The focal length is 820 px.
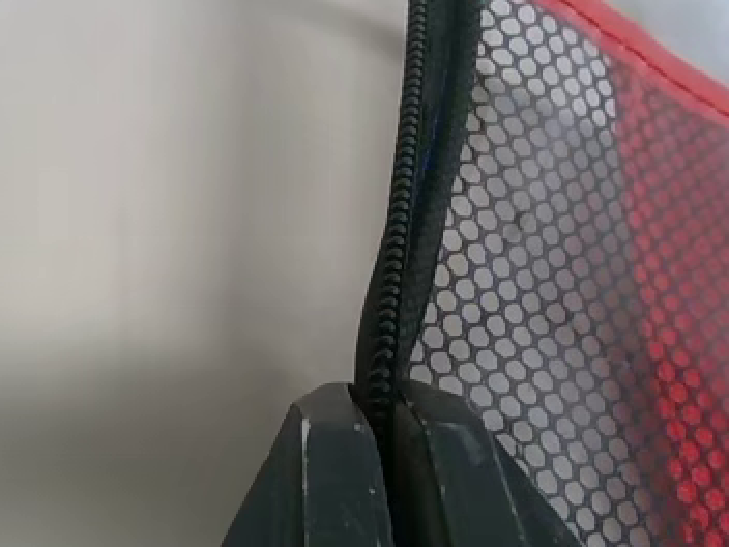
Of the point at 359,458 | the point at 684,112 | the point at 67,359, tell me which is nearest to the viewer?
the point at 359,458

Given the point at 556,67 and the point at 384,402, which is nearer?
the point at 384,402

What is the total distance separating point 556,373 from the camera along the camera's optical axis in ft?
0.371

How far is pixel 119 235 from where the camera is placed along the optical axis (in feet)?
0.375

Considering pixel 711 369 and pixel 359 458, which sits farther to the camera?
pixel 711 369

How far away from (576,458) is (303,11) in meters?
0.090

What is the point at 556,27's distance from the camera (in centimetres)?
13.8

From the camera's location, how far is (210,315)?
0.379ft

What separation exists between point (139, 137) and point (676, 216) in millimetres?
88

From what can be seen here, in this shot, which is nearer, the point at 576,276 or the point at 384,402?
the point at 384,402

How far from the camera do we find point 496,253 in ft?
0.378

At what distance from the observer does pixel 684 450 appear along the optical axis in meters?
0.119

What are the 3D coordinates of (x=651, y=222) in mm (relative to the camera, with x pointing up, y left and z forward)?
(8, -46, 136)

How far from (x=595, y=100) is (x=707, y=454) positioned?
59 millimetres

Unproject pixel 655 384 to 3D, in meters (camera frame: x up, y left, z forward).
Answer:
(-0.016, -0.042, 0.122)

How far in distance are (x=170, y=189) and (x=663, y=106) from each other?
87 millimetres

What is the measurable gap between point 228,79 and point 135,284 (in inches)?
1.63

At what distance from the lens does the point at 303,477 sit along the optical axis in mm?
70

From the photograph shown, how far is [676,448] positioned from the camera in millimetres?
119

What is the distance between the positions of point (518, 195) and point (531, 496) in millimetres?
58

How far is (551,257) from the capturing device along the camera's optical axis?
12.1 cm

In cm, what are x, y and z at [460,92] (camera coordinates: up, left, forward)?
(2.4, -1.3, 11.2)

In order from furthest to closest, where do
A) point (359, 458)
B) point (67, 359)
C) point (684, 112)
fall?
1. point (684, 112)
2. point (67, 359)
3. point (359, 458)
